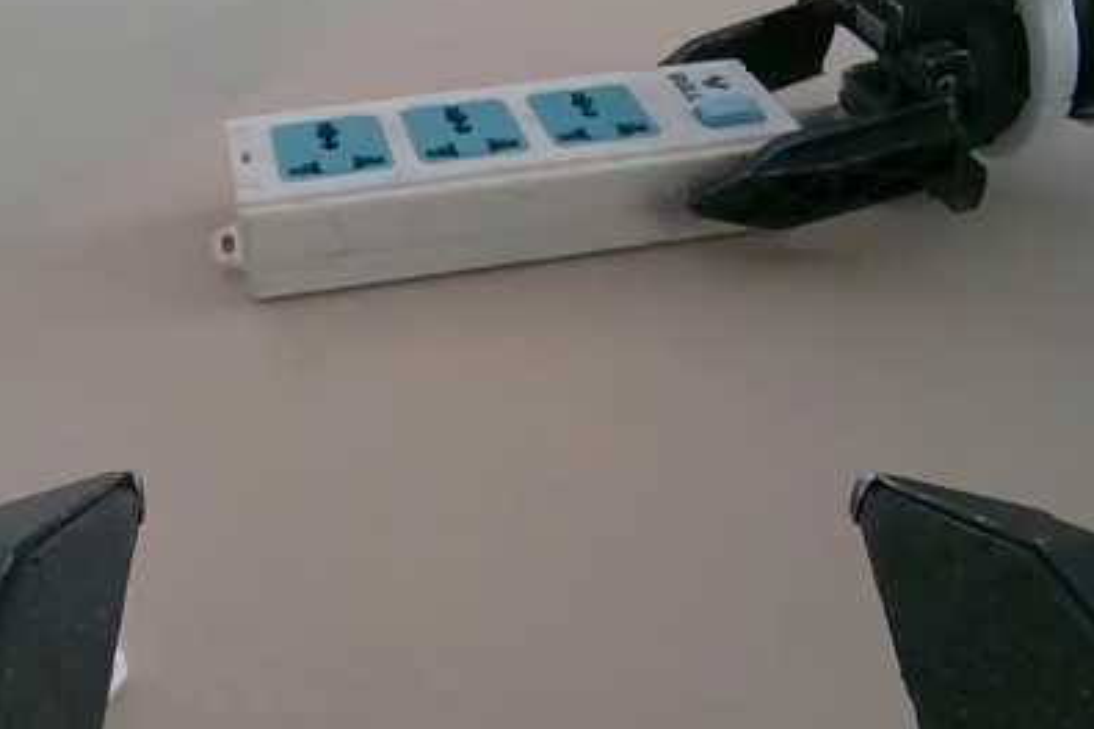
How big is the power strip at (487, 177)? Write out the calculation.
Actual size ≈ 16.1 cm
Edges: (239, 210), (767, 141)
Size in pixels = sqrt((767 - 239)^2 + (210 - 141)^2) = 532 px
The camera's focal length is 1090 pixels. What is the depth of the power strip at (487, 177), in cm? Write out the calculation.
Distance = focal length * actual size / size in pixels = 1090 * 16.1 / 532 = 33.0 cm
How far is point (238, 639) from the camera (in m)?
0.248
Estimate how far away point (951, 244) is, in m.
0.345
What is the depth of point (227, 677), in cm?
24.1
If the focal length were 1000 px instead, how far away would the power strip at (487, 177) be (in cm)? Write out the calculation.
Distance = focal length * actual size / size in pixels = 1000 * 16.1 / 532 = 30.3 cm
